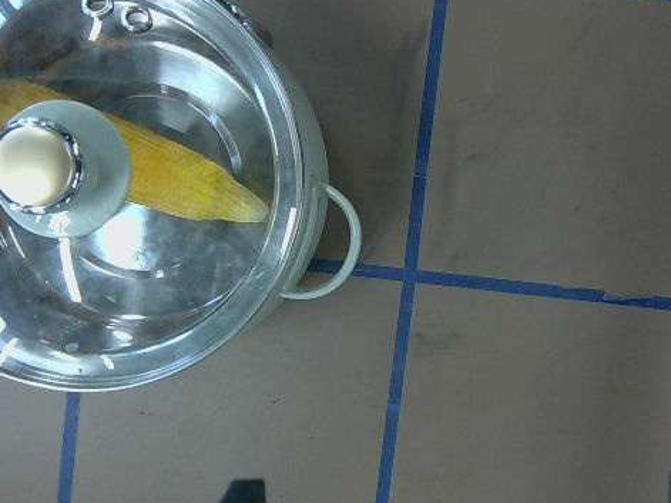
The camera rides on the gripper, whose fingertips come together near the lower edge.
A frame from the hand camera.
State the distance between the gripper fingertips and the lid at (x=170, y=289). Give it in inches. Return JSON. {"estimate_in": 12.5}
